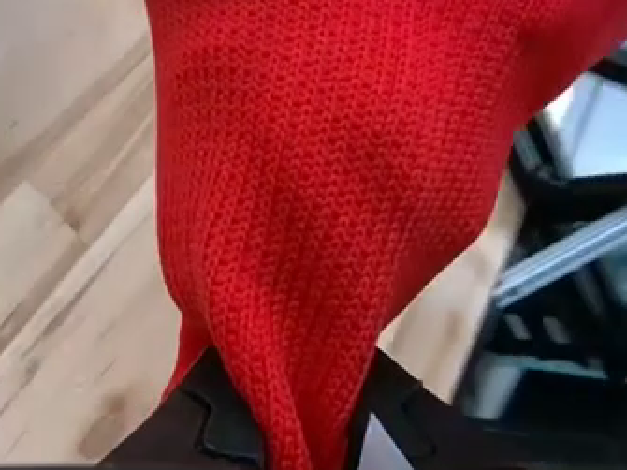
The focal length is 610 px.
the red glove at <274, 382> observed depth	7.2 cm
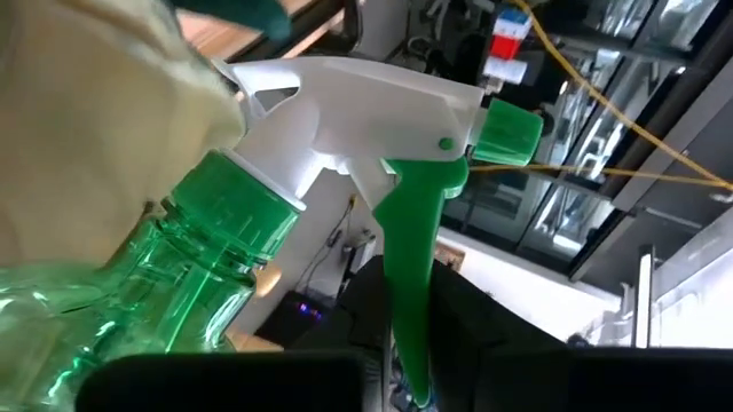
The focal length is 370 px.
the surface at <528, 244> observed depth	486.6 cm
